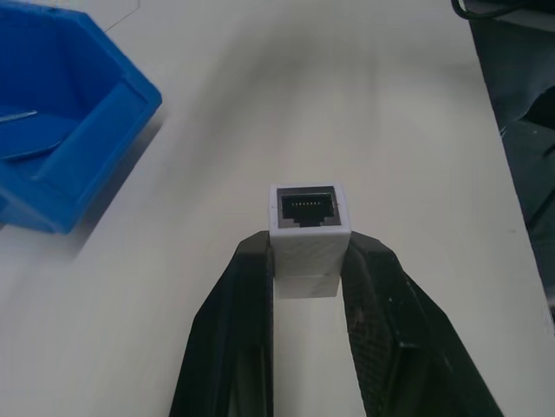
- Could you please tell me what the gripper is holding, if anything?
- The gripper is holding a small white block with a network-style socket in its end.
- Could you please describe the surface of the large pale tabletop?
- Smooth and mostly plain
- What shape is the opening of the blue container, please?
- Angular, with straight sides
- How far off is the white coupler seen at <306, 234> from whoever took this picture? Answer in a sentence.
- The white coupler seen at <306, 234> lies at roughly 8.6 centimetres from the camera.
